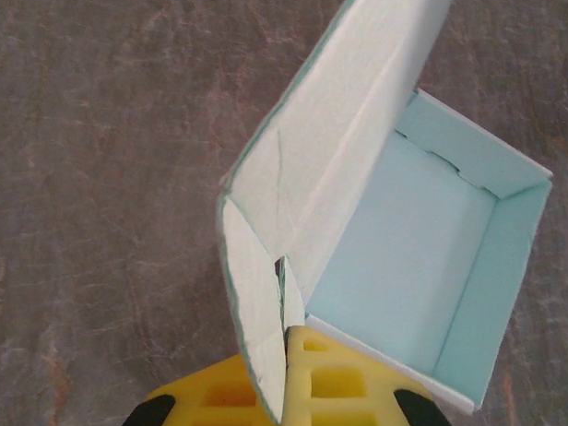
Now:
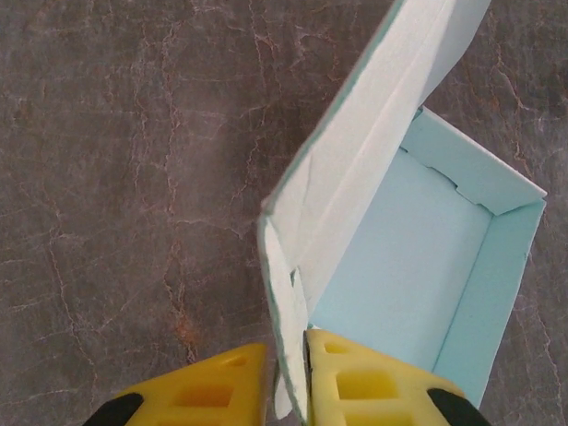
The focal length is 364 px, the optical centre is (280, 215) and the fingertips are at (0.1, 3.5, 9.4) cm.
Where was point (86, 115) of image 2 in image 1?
[164, 144]
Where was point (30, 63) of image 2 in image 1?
[115, 92]
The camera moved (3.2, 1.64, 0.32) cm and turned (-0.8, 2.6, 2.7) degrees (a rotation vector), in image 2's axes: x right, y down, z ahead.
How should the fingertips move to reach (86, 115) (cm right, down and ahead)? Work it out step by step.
Same point in image 1: (164, 144)
Lens distortion: small
With the camera's turn undone = (164, 144) rotated by (0.8, -2.6, -2.7) degrees = (142, 144)
Shift in x = 142 − 86 = 56 px
Pixels from centre = 142 − 280 = -138 px
Depth = (focal length × move right − pixels from centre × move ahead) ÷ shift = (364 × 3.2 − (-138) × 0.32) ÷ 56 = (1164.8 − (-44.16)) ÷ 56 = 1208.96 ÷ 56 = 21.6 cm
Right of the camera = (x − centre x) × depth ÷ focal length = (86 − 280) × 21.6 ÷ 364 = -11.5 cm
Down from the camera = (y − centre y) × depth ÷ focal length = (115 − 215) × 21.6 ÷ 364 = -5.9 cm
Offset = (right, down, depth) − fingertips = (-11.5, -5.9, 21.6) − (0.1, 3.5, 9.4) = (-11.6, -9.4, 12.2) cm
Between the fingers? no
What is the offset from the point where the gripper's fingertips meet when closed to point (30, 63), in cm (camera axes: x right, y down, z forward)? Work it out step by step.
Same point in image 1: (115, 92)
Lens distortion: small
With the camera's turn undone = (115, 92) rotated by (0.8, -2.6, -2.7) degrees = (88, 92)
Shift in x = 88 − 30 = 58 px
Pixels from centre = 88 − 280 = -192 px
Depth = (focal length × move right − pixels from centre × move ahead) ÷ shift = (364 × 3.2 − (-192) × 0.32) ÷ 58 = (1164.8 − (-61.44)) ÷ 58 = 1226.24 ÷ 58 = 21.1 cm
Right of the camera ≈ -14.7 cm
Down from the camera ≈ -8.9 cm
Offset = (right, down, depth) − fingertips = (-14.7, -8.9, 21.1) − (0.1, 3.5, 9.4) = (-14.8, -12.4, 11.7) cm
Between the fingers? no
